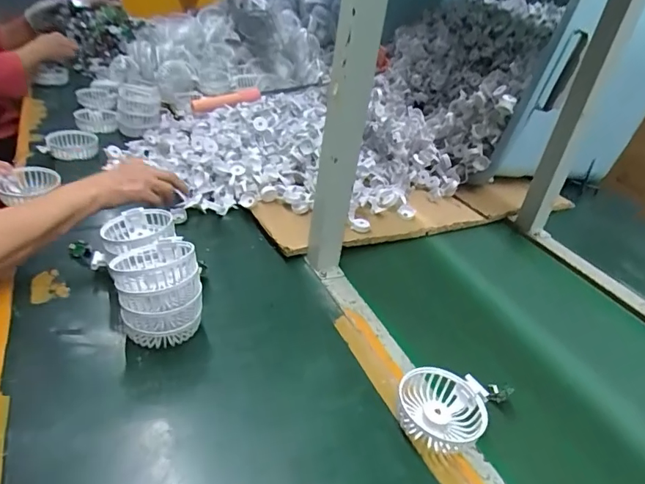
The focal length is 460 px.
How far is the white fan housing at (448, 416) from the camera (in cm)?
48.2
